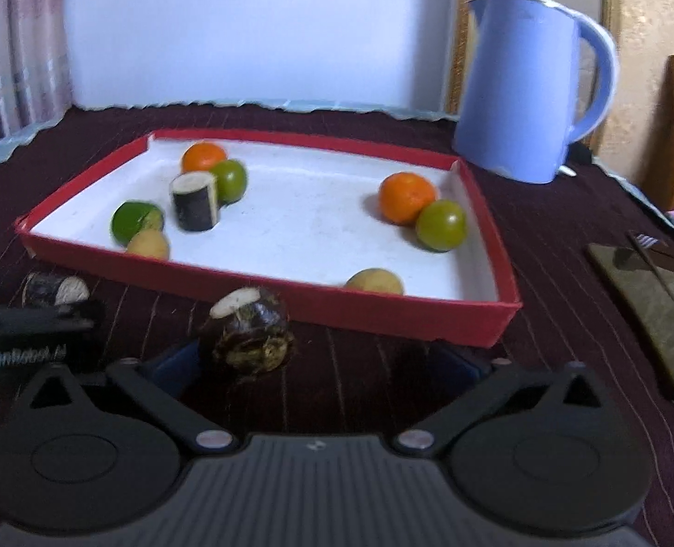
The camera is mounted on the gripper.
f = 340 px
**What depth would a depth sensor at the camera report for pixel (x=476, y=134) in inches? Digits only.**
14.9

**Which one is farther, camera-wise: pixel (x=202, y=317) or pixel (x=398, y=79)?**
pixel (x=398, y=79)

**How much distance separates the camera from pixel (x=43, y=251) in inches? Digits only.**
6.8

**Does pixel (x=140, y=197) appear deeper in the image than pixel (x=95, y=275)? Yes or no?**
Yes

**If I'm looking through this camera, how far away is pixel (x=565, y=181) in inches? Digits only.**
15.1

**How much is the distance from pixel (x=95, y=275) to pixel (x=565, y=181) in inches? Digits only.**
20.7

